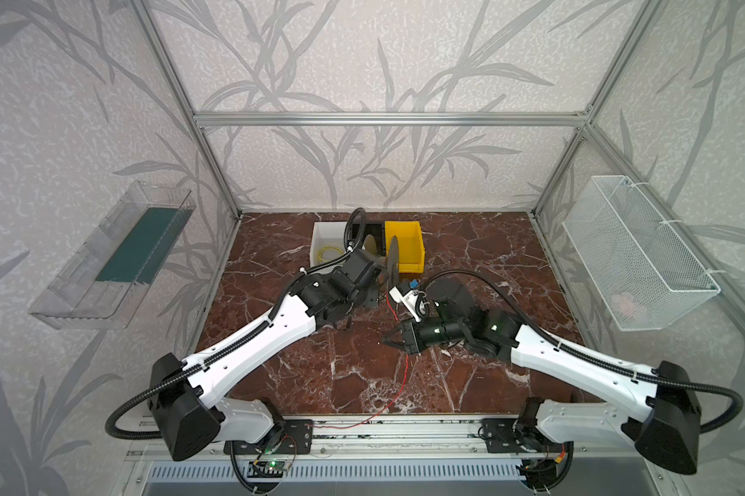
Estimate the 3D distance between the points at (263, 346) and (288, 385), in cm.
45.1
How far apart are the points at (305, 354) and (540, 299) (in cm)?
73.5
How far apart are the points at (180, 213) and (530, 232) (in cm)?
112.5
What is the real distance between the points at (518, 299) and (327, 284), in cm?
71.9
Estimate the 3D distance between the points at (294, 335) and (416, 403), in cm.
47.4
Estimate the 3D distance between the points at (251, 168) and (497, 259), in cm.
92.0
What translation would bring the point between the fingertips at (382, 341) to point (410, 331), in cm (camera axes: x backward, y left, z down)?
8.0, -5.3, -4.5
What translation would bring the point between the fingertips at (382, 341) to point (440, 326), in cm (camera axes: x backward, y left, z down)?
7.4, -11.3, -5.4
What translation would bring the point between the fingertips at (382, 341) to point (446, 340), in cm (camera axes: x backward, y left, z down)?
8.2, -12.2, -2.8
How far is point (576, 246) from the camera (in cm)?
87.3
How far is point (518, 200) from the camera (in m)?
1.259
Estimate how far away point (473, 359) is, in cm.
87.7
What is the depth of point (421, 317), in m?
0.643
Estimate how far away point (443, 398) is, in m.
0.812
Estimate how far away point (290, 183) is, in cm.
118.2
